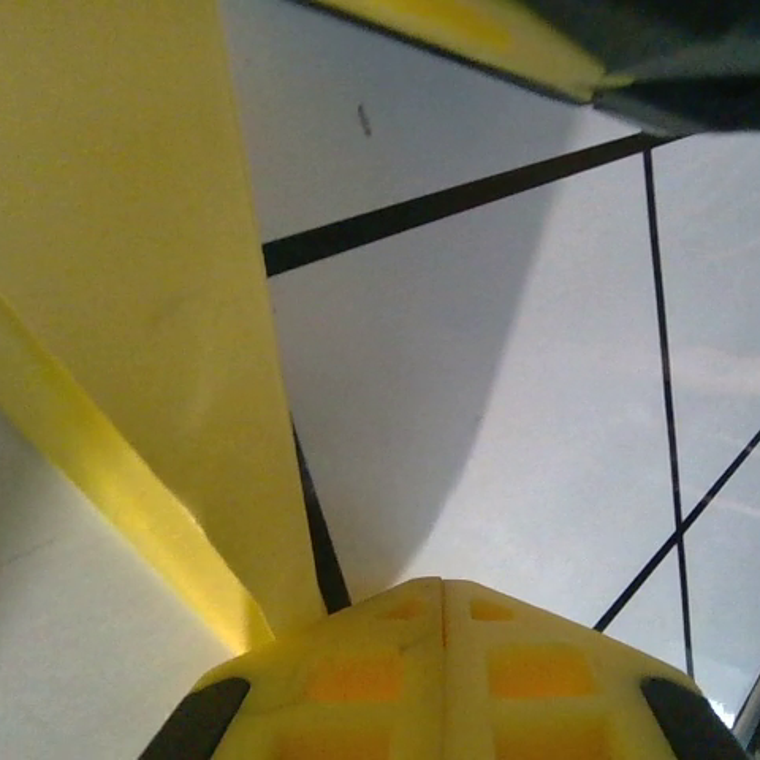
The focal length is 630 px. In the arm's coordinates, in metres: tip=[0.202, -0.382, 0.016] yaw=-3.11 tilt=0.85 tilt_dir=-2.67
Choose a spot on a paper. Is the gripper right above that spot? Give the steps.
Paper: pixel (83, 238)
Where the gripper would land: (405, 597)
Gap right in the image ~ -0.042 m
Gap up in the image ~ 0.052 m
Image right, in the arm's axes = (cos(yaw), sin(yaw)) = (cos(-3.11), sin(-3.11)) = (-1.000, -0.032)
Image up, in the arm's axes = (-sin(yaw), cos(yaw)) = (0.032, -1.000)
Move = gap right * image right + gap up * image up = -0.042 * (-1.000, -0.032) + 0.052 * (0.032, -1.000) = (0.044, -0.051) m
Goal = tip + move = (0.202, -0.382) + (0.044, -0.051) = (0.246, -0.433) m
Length of the move = sqrt(0.044**2 + (-0.051)**2) = 0.067 m
Lined up (within 0.02 m)? 0.067 >= 0.02, so no
